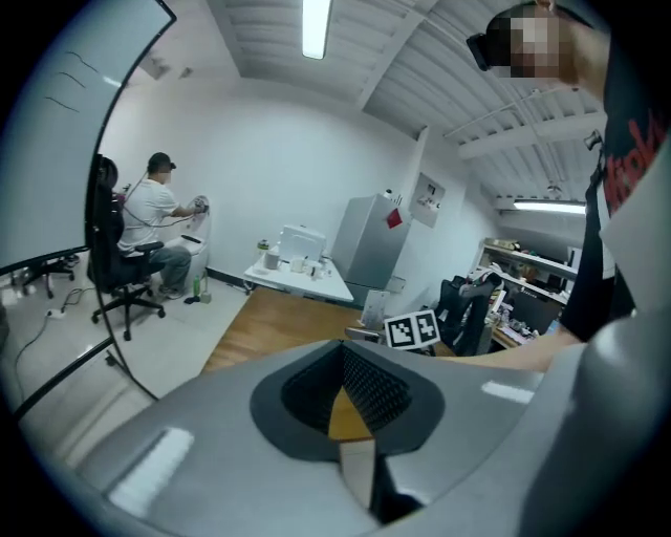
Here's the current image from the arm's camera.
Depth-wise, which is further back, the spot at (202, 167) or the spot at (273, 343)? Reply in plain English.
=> The spot at (202, 167) lies farther out.
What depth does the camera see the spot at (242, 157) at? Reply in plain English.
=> The camera is 1.52 metres from the spot at (242, 157).
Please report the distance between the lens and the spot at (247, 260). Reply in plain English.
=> Close to 1.87 metres.
